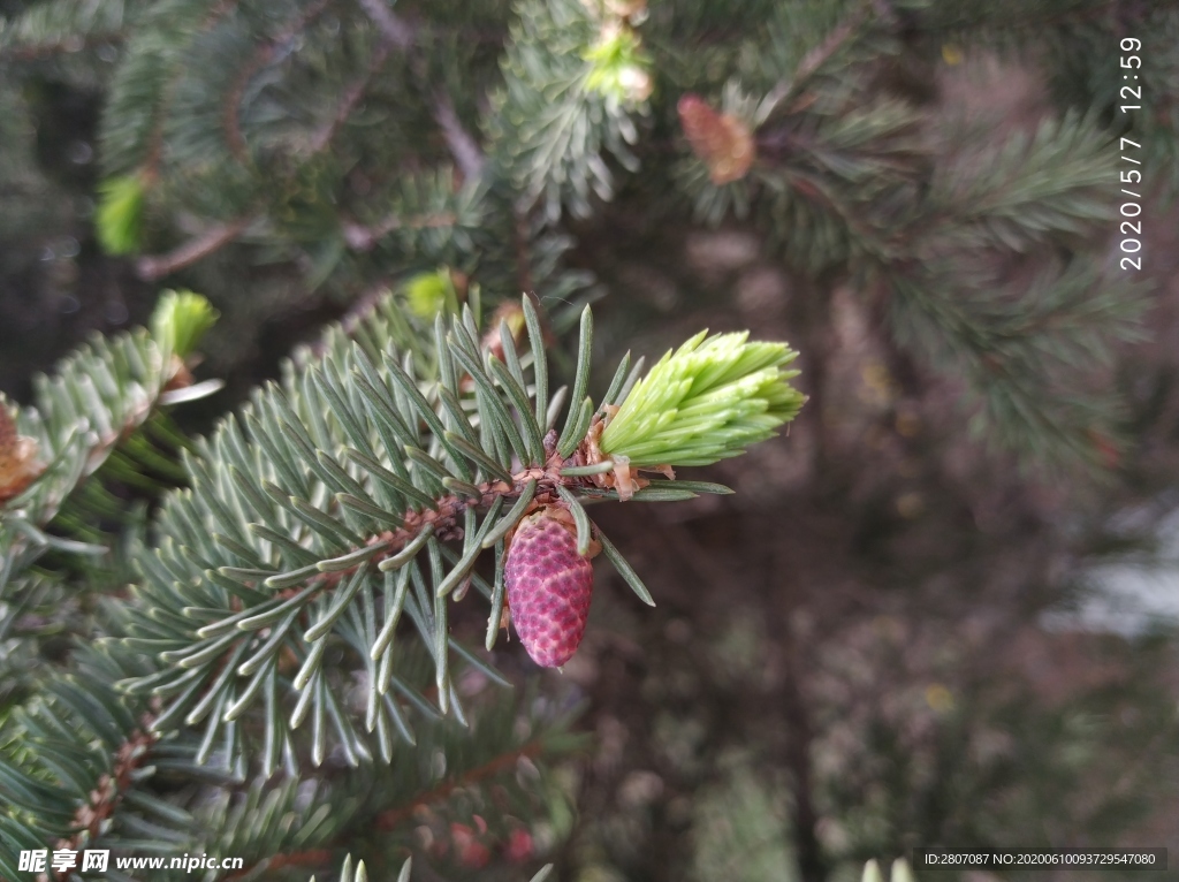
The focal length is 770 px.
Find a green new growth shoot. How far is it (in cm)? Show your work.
Location: (705, 402)
Edges: (601, 447), (797, 355)
Span in pixels = √((797 − 601)² + (447 − 355)²) = 217 px
Physical span ≈ 3.4 cm
Depth = focal length × physical span ÷ span in pixels = 770 × 3.4 ÷ 217 = 12.1 cm
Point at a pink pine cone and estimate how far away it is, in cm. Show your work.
Location: (548, 586)
Edges: (544, 508), (553, 667)
Span in pixels = √((553 − 544)² + (667 − 508)²) = 159 px
Physical span ≈ 2.5 cm
Depth = focal length × physical span ÷ span in pixels = 770 × 2.5 ÷ 159 = 12.1 cm
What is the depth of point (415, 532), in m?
0.14
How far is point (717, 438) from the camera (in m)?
0.12
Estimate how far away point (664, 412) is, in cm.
11.7
